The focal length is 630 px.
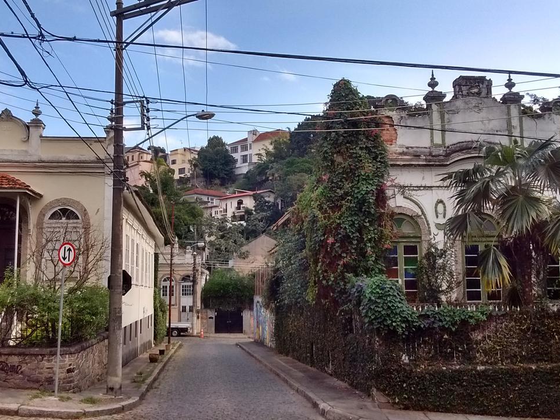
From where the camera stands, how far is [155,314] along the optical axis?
35199 millimetres

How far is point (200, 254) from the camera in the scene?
57.1 metres

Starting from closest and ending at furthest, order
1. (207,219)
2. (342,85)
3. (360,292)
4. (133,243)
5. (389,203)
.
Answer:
(360,292)
(342,85)
(389,203)
(133,243)
(207,219)

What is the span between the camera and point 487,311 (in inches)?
485

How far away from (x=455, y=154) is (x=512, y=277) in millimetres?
5664

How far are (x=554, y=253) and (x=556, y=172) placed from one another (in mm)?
1658

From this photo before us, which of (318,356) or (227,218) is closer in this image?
(318,356)

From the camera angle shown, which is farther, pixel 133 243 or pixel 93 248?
pixel 133 243

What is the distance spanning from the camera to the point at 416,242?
1848 cm

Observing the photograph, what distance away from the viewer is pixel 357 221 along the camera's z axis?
14.7m

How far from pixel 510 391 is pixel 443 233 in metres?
7.27

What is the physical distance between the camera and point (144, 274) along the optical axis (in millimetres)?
28039

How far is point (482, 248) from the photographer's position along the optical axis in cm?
1829

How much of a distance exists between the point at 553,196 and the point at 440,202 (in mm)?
3137

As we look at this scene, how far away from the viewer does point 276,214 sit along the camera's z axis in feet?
246

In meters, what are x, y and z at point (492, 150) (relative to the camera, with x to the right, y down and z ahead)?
(4.68, -1.32, 14.14)

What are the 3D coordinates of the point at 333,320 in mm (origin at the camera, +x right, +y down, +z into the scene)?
(1358, 2818, 16193)

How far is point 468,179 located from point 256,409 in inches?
270

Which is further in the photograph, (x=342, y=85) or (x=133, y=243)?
(x=133, y=243)

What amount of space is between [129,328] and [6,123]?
869 cm

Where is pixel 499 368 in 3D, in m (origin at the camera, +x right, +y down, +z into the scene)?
(4.03, 2.91, 11.76)

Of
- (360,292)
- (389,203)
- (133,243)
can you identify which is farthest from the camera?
(133,243)

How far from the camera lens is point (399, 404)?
1171cm
